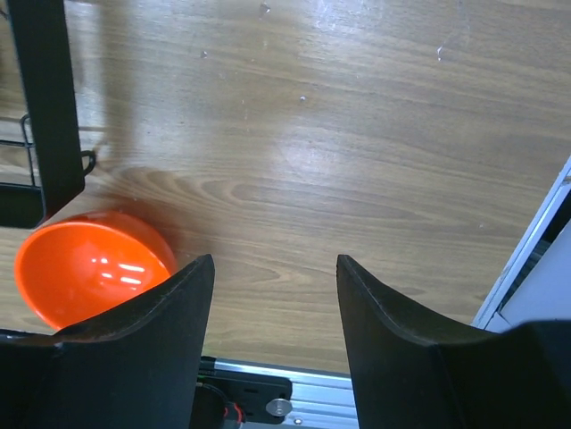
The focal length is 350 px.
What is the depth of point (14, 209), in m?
0.222
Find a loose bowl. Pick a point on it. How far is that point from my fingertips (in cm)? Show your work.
Where the fingertips would meet: pixel (273, 262), depth ≈ 14.9 cm
Loose bowl: pixel (85, 264), depth ≈ 27.4 cm
Ahead = object depth − fingertip depth = 27.4 − 14.9 = 12.5 cm
Right of the fingertips ≈ -15.4 cm
Down from the fingertips ≈ 1.8 cm
Total distance = √(ahead² + right² + down²) = √(12.5² + (-15.4)² + 1.8²) = 19.9 cm
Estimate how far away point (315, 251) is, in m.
0.301
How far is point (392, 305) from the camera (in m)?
0.089
